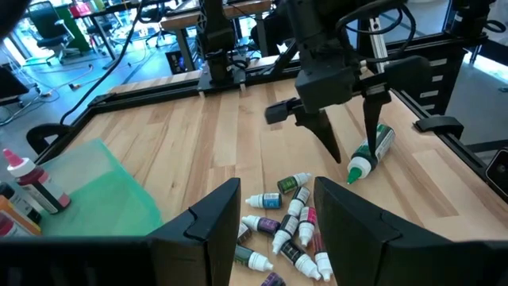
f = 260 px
How far ahead of your fingertips is the red-capped dropper bottle at <34, 179>, counting only the way the gripper faces? In centimeters, please. Leave out the unit. 23.4
Which way is the red-capped dropper bottle at <34, 179> from the gripper, left or right? left
